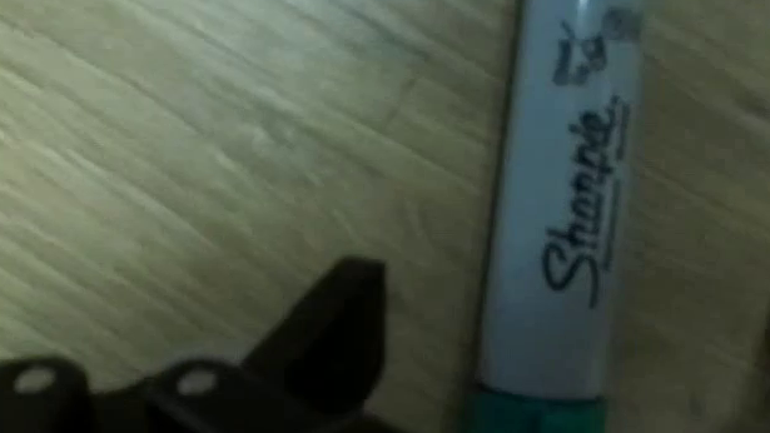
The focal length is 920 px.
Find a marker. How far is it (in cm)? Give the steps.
Pixel: (569, 159)
Opposite edges: (500, 160), (626, 178)
Size in the image = sqrt((626 - 500)^2 + (178 - 160)^2) = 127 px
Actual size ≈ 2.0 cm
Depth = focal length * actual size / size in the image = 920 * 2.0 / 127 = 14.5 cm
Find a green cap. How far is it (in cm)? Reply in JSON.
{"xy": [537, 428], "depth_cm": 14.8}
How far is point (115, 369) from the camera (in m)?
0.154
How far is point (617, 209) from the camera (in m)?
0.149
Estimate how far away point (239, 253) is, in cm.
15.4
